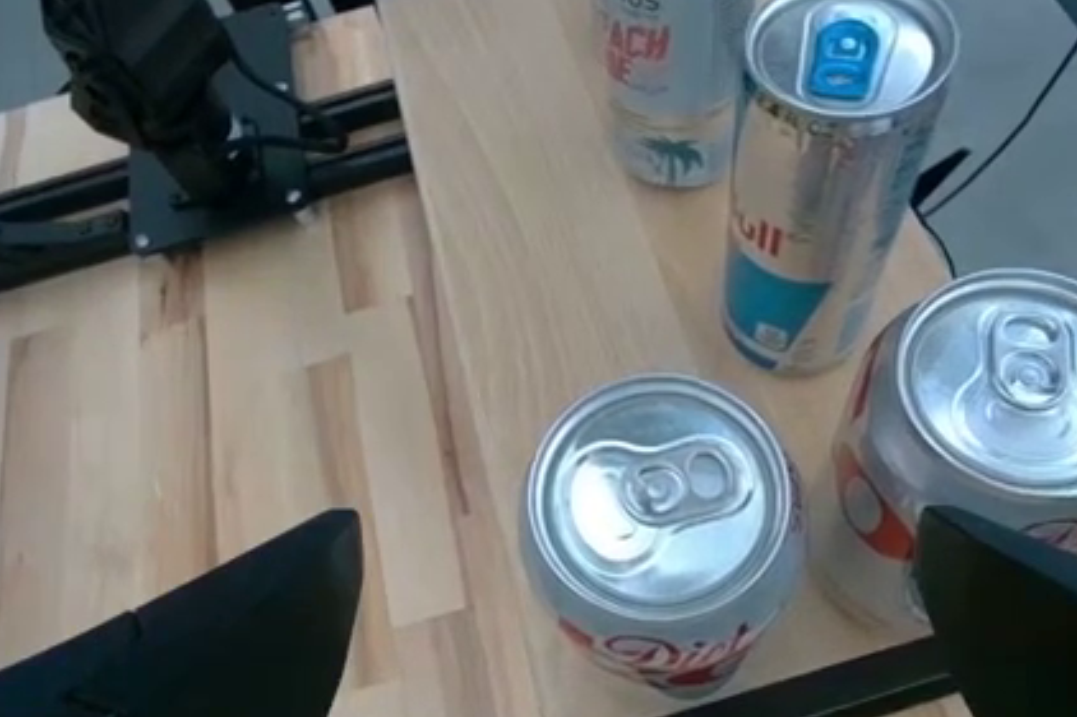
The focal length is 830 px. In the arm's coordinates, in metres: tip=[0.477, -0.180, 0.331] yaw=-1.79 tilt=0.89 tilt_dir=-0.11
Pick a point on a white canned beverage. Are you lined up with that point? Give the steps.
White canned beverage: pixel (664, 506)
Where the gripper would land if lowered straight down: (666, 667)
Offset right in the image ≈ 0.002 m
Offset up in the image ≈ 0.027 m
Image right, in the arm's axes = (cos(yaw), sin(yaw)) = (cos(-1.79), sin(-1.79)) = (-0.217, -0.976)
Image up, in the arm's axes = (-sin(yaw), cos(yaw)) = (0.976, -0.217)
Move = offset right × image right + offset up × image up = 0.002 × (-0.217, -0.976) + 0.027 × (0.976, -0.217) = (0.026, -0.008) m
Goal = tip + move = (0.477, -0.180) + (0.026, -0.008) = (0.503, -0.188) m
Length of the move = √(0.026² + (-0.008)²) = 0.027 m
Lined up (within 0.02 m)? 0.027 ≥ 0.02, so no
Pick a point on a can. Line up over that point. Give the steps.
Can: pixel (851, 31)
Where the gripper would land if lowered straight down: (666, 667)
Offset right in the image ≈ 0.057 m
Offset up in the image ≈ 0.147 m
Image right, in the arm's axes = (cos(yaw), sin(yaw)) = (cos(-1.79), sin(-1.79)) = (-0.217, -0.976)
Image up, in the arm's axes = (-sin(yaw), cos(yaw)) = (0.976, -0.217)
Move = offset right × image right + offset up × image up = 0.057 × (-0.217, -0.976) + 0.147 × (0.976, -0.217) = (0.131, -0.088) m
Goal = tip + move = (0.477, -0.180) + (0.131, -0.088) = (0.608, -0.268) m
Length of the move = √(0.131² + (-0.088)²) = 0.158 m
Already lined up (within 0.02 m)? 0.158 ≥ 0.02, so no
